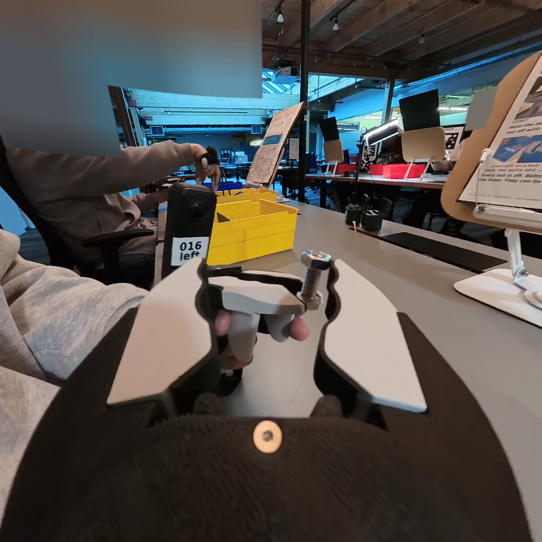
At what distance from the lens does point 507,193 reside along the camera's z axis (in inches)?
12.51

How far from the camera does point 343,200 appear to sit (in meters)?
3.179

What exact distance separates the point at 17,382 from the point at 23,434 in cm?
5.0

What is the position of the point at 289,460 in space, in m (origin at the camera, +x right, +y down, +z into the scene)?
(0.004, 0.037, 0.047)

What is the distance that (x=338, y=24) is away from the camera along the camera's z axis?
195.38 inches

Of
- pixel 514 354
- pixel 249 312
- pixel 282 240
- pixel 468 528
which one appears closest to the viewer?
pixel 468 528

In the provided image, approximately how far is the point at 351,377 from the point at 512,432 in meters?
0.251

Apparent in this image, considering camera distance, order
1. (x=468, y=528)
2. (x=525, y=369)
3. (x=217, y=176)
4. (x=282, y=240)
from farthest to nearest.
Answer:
1. (x=217, y=176)
2. (x=282, y=240)
3. (x=525, y=369)
4. (x=468, y=528)

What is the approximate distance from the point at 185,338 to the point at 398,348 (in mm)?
69

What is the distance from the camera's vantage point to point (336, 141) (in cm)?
259.5

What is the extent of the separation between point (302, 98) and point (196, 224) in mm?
1712

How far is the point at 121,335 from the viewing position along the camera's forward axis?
7.8 centimetres

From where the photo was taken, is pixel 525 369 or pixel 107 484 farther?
pixel 525 369

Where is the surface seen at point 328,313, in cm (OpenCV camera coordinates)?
(2.6, 1.9, 10.7)

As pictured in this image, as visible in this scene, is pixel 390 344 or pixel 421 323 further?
pixel 421 323

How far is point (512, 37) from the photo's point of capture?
16.146ft

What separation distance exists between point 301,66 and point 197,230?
174.5 centimetres

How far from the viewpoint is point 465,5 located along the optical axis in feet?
13.841

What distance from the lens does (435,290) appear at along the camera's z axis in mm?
412

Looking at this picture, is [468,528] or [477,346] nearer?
[468,528]

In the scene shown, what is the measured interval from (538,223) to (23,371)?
1.942 ft

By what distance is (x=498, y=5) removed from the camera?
4.280m

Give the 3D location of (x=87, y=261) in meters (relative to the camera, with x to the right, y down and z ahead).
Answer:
(-0.763, -0.042, 0.983)
